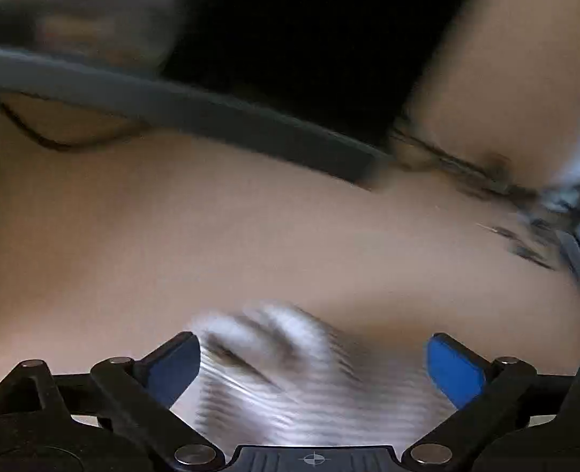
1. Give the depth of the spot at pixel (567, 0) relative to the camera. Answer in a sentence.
Looking through the camera, the spot at pixel (567, 0) is about 10.5 in away.
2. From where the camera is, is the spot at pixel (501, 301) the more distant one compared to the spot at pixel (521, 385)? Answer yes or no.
yes
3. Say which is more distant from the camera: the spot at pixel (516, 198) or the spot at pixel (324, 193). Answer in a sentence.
From the camera's viewpoint, the farther of the spot at pixel (516, 198) and the spot at pixel (324, 193) is the spot at pixel (516, 198).
